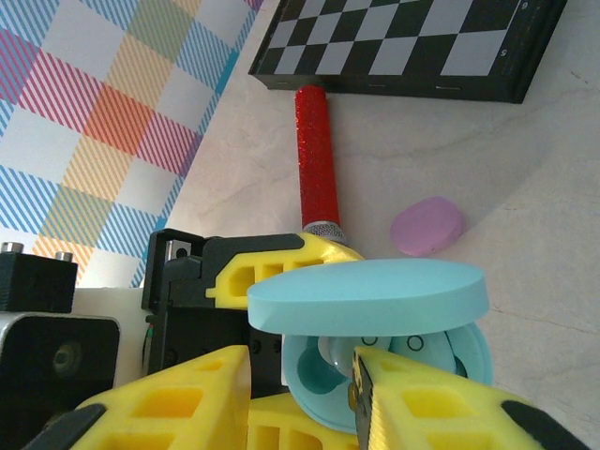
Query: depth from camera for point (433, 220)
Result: Its depth is about 30.1 centimetres.
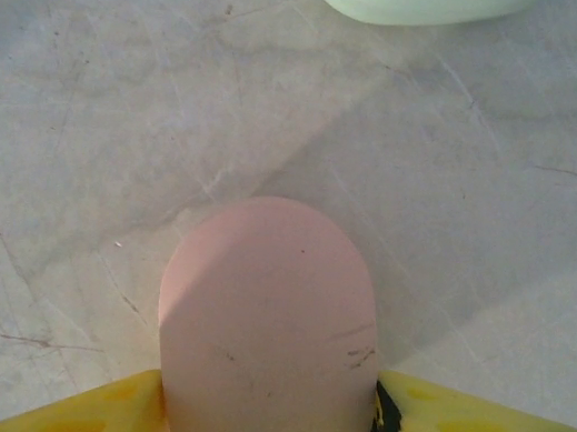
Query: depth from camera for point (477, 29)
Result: Its depth is about 10.0 centimetres.
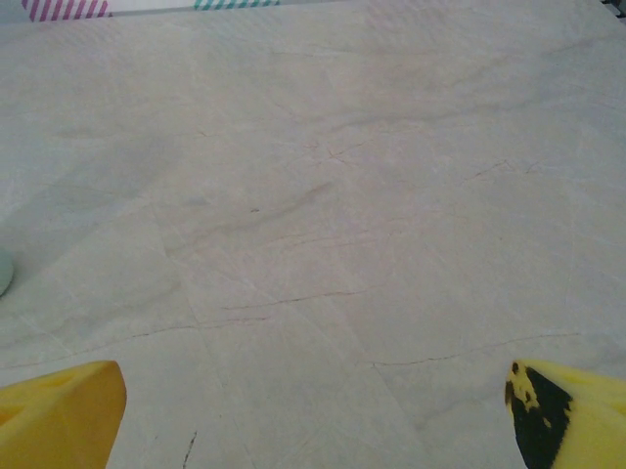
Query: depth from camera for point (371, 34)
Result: Its depth is about 32.1 centimetres.
